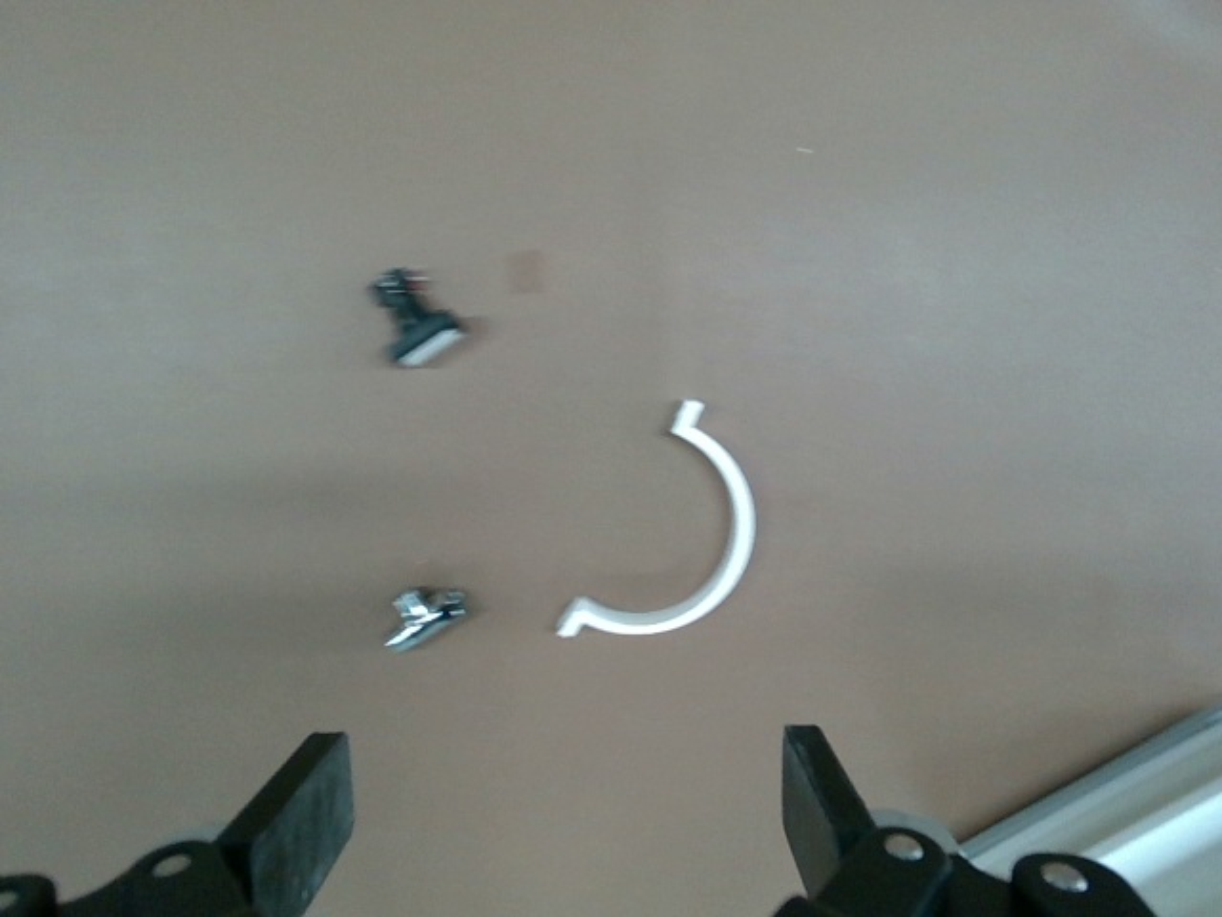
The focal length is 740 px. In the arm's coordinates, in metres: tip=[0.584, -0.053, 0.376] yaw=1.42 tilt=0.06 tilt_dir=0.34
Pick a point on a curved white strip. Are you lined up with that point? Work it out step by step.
Curved white strip: at (583, 612)
Where the gripper would land: (588, 477)
Offset right in the image: about -0.006 m
Offset up in the image: about -0.100 m
Image right, in the arm's axes = (cos(yaw), sin(yaw)) = (cos(1.42), sin(1.42)) = (0.150, 0.989)
Image up, in the arm's axes = (-sin(yaw), cos(yaw)) = (-0.989, 0.150)
Move = offset right * image right + offset up * image up = -0.006 * (0.150, 0.989) + (-0.100) * (-0.989, 0.150) = (0.098, -0.021) m
Goal = tip + move = (0.584, -0.053) + (0.098, -0.021) = (0.682, -0.074) m
Distance to move = sqrt(0.098^2 + (-0.021)^2) = 0.100 m
Lined up (within 0.02 m)? 0.100 >= 0.02, so no
